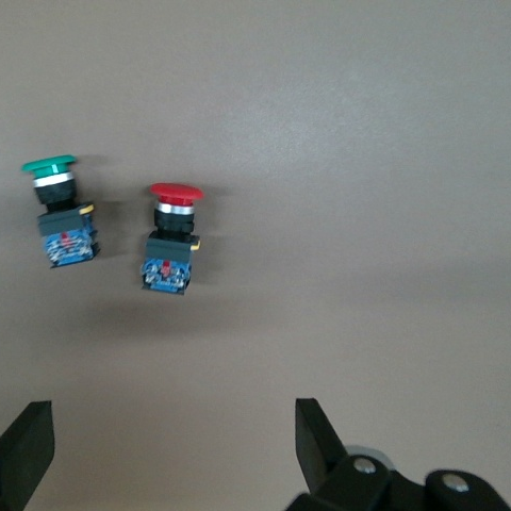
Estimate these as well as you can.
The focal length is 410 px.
[request] In this picture, how far from the camera is the red cap (centimeters)?
[reply] 28.8
[request] wrist cam: the red cap above or below the jaws' center line, how far
(in centimeters) Positive means up.
[reply] +8.9
[request] Looking at the image, how far left or right of the fingertips is the red cap (centimeters)? Positive means left.
[reply] +0.9
